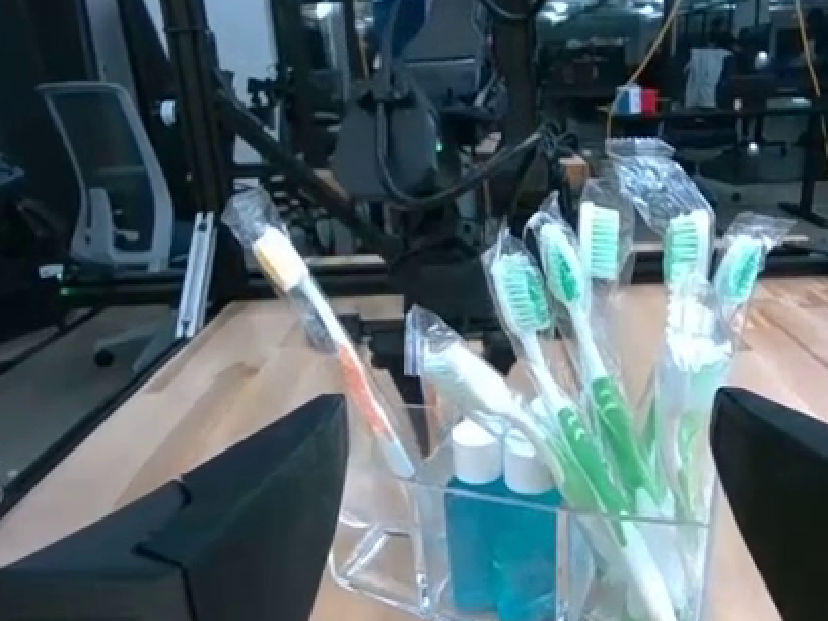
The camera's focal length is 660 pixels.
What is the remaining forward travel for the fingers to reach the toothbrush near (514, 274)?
Looks like 5.5 in.
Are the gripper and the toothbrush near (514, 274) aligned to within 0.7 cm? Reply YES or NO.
NO
